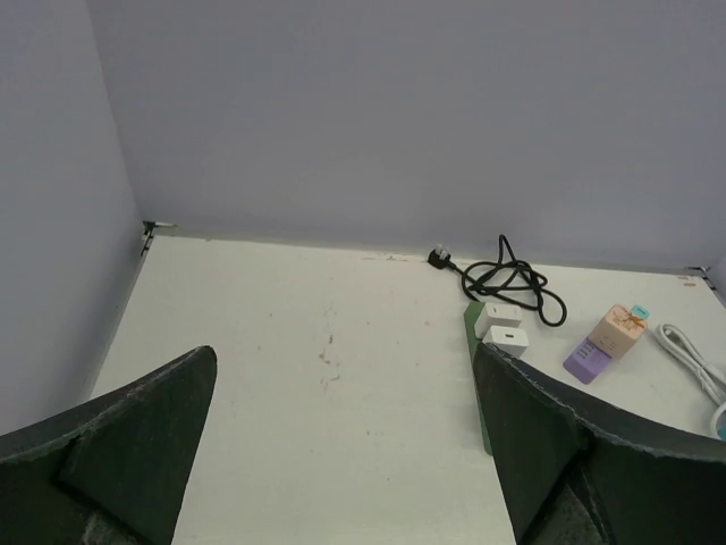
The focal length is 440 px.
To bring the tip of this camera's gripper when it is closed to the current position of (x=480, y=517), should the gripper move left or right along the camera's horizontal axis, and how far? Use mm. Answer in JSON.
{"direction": "right", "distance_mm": 142}

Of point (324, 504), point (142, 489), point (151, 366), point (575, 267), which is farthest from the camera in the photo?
point (575, 267)

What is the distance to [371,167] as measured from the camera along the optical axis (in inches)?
29.12

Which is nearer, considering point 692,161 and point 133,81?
point 133,81

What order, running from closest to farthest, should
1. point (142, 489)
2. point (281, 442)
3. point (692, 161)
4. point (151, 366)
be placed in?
point (142, 489) < point (281, 442) < point (151, 366) < point (692, 161)

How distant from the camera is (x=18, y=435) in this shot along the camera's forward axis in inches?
3.09

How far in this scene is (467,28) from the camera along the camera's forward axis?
0.593 m

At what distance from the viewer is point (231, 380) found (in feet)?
1.984

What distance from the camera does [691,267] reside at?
3.169 feet

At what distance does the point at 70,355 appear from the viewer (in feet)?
1.883

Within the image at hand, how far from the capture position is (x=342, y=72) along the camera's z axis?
2.053 ft

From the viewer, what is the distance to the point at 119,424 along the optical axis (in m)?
0.088

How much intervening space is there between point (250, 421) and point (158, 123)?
0.463 m

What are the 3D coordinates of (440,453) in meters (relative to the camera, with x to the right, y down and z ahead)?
(0.093, 0.233, 0.580)

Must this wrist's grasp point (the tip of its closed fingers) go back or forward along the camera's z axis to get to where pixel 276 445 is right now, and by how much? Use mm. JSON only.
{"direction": "forward", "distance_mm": 406}

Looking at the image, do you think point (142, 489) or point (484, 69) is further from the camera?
point (484, 69)

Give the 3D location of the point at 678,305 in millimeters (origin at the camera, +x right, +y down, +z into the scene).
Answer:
(604, 58, 857)

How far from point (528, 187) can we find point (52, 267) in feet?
2.385

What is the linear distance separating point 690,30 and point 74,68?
2.687ft

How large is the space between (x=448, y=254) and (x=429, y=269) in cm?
4.6

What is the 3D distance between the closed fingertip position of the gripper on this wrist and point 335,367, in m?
0.511

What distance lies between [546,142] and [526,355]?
13.80 inches

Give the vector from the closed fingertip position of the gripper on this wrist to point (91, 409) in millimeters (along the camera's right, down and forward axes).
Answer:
(-50, 3, -58)

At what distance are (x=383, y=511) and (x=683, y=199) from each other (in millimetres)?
775

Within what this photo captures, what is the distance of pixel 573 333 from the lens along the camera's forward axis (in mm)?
764

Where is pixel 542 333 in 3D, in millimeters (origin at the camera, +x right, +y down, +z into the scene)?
(295, 97, 753)

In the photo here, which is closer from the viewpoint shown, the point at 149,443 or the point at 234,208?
the point at 149,443
